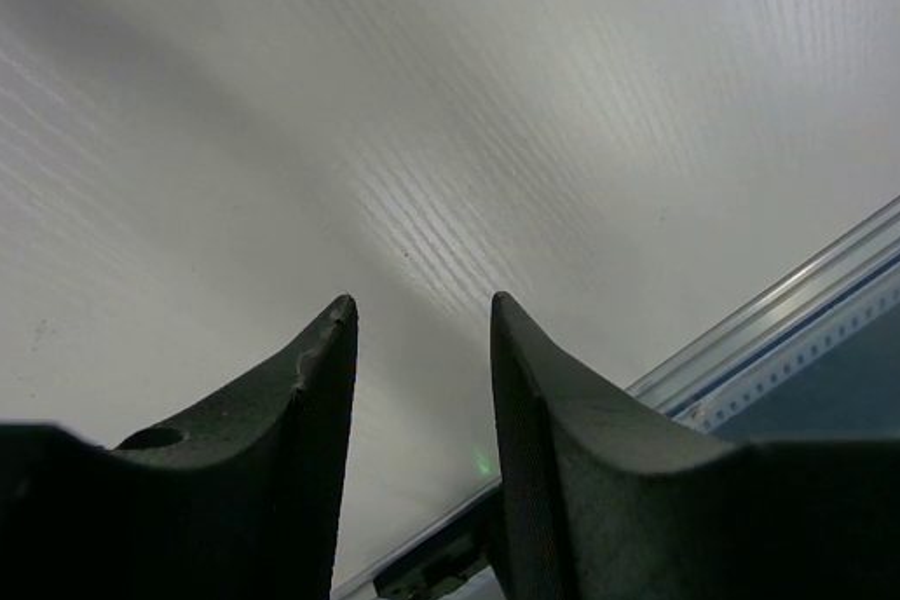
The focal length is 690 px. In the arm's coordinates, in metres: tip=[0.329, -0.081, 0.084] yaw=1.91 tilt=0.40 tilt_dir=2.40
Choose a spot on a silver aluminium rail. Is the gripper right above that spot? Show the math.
Silver aluminium rail: pixel (834, 307)
Where the gripper would land: (328, 129)
Offset right in the picture ≈ 0.311 m
Offset up in the picture ≈ -0.207 m
Picture right, in the arm's axes = (cos(yaw), sin(yaw)) = (cos(1.91), sin(1.91)) = (-0.333, 0.943)
Picture up, in the arm's axes = (-sin(yaw), cos(yaw)) = (-0.943, -0.333)
Move = offset right * picture right + offset up * picture up = 0.311 * (-0.333, 0.943) + (-0.207) * (-0.943, -0.333) = (0.092, 0.362) m
Target = tip + move = (0.329, -0.081) + (0.092, 0.362) = (0.421, 0.281) m
Length of the move = sqrt(0.092^2 + 0.362^2) = 0.374 m
Lined up (within 0.02 m)? 0.374 >= 0.02, so no
